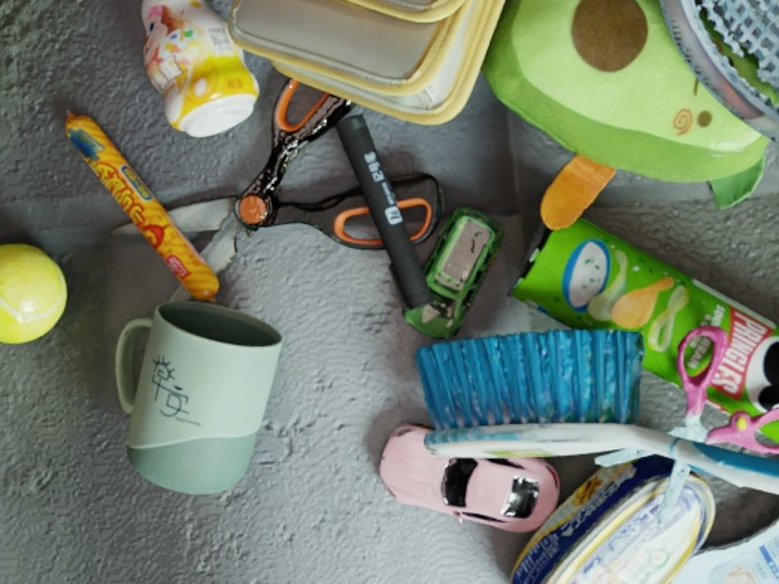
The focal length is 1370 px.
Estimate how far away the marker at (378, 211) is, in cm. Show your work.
Edge pixels: (348, 114), (420, 306)
Physical size across the line of sight ≈ 13.3 cm
Apparent size = √((420 − 348)² + (306 − 114)²) = 205 px
Distance from the camera = focal length × physical size / apparent size = 1370 × 13.3 / 205 = 88.9 cm
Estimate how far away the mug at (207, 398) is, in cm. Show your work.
Edge pixels: (198, 301), (198, 495)
Physical size across the line of sight ≈ 12.6 cm
Apparent size = 495 − 301 = 194 px
Distance from the camera = focal length × physical size / apparent size = 1370 × 12.6 / 194 = 89.0 cm
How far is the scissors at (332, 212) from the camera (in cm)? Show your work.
Edge pixels: (220, 202), (442, 202)
Physical size across the line of sight ≈ 14.8 cm
Apparent size = 442 − 220 = 222 px
Distance from the camera = focal length × physical size / apparent size = 1370 × 14.8 / 222 = 91.3 cm
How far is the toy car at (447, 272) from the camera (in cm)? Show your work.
Edge pixels: (483, 212), (425, 335)
Physical size across the line of sight ≈ 9.0 cm
Apparent size = √((483 − 425)² + (335 − 212)²) = 136 px
Distance from the camera = focal length × physical size / apparent size = 1370 × 9.0 / 136 = 90.7 cm
